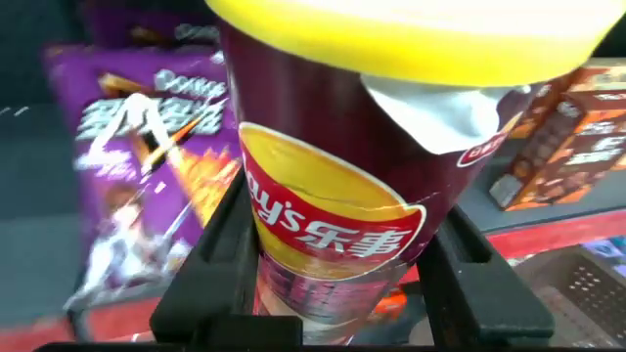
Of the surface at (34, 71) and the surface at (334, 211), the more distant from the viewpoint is the surface at (34, 71).
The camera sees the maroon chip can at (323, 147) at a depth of 5.4 cm.
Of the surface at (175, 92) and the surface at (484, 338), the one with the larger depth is the surface at (175, 92).
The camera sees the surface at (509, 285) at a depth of 7.4 cm.
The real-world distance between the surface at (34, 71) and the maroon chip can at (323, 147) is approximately 54.3 cm.
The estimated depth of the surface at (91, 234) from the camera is 29.6 cm.
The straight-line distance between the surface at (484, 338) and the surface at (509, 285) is 1.6 cm.
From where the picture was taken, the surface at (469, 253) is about 8.6 cm away.
